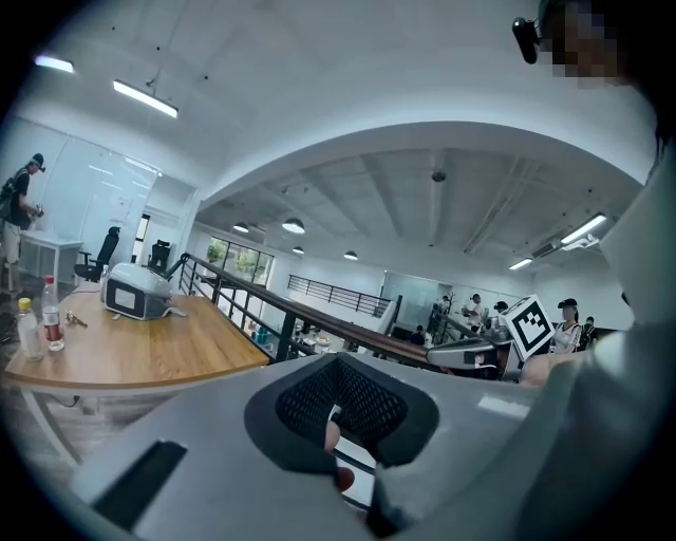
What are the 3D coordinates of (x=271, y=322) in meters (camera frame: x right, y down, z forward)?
(-3.143, 2.444, 7.180)

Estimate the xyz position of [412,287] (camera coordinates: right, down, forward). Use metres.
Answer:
(2.960, 0.626, 5.943)

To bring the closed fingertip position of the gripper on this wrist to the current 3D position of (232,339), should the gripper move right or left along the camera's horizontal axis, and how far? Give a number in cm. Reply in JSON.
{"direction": "left", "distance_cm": 54.6}

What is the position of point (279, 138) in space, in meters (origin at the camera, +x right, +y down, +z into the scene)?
(-0.632, -1.456, 1.388)

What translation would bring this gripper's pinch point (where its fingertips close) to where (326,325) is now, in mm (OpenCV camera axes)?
(-60, 216, 663)

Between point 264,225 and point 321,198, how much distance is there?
9.618 feet

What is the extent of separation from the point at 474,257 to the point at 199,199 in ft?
27.098

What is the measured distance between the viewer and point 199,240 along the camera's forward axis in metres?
4.594

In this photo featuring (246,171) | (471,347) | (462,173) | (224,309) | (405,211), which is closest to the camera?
(471,347)

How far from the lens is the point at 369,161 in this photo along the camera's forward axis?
106.30 inches

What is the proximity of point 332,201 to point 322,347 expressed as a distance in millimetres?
6247

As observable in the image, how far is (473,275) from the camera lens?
15.597 feet

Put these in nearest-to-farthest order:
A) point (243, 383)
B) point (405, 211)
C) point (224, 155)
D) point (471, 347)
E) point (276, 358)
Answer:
point (243, 383), point (471, 347), point (276, 358), point (224, 155), point (405, 211)

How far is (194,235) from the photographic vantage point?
174.34 inches

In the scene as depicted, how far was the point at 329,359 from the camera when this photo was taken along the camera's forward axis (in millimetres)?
98

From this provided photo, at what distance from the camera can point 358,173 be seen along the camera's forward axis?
3.102 m

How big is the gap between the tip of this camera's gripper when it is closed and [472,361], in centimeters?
19.8

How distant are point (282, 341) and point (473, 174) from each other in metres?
3.689

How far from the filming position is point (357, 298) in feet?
20.783

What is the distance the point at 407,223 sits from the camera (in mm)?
4659

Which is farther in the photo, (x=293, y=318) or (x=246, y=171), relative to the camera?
(x=246, y=171)

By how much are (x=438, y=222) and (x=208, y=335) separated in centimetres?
523.3

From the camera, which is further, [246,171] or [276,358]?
[246,171]

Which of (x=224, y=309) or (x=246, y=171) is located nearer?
(x=246, y=171)

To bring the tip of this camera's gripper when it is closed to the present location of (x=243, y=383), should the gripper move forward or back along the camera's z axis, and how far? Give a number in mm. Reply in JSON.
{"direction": "back", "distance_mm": 44}

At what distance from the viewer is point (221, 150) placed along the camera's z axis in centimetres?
236.3

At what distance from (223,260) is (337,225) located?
15.391ft
